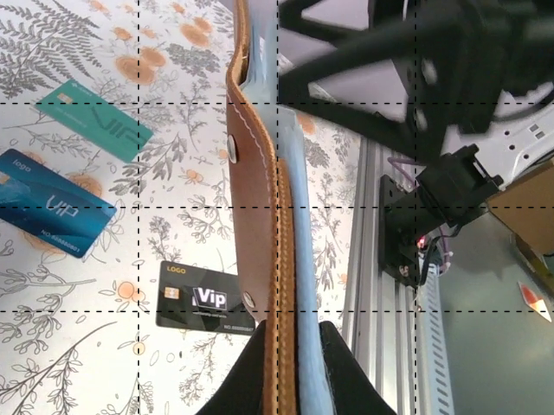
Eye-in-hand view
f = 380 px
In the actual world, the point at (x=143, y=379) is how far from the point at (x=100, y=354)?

0.032 m

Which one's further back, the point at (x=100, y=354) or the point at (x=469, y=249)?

The point at (x=469, y=249)

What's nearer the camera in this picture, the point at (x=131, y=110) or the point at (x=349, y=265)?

The point at (x=131, y=110)

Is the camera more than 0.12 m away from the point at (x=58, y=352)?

Yes

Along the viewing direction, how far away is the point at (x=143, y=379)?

0.247 m

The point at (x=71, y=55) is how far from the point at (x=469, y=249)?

0.668 m

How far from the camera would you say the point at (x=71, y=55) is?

0.364 m

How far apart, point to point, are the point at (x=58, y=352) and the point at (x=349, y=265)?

0.306 m

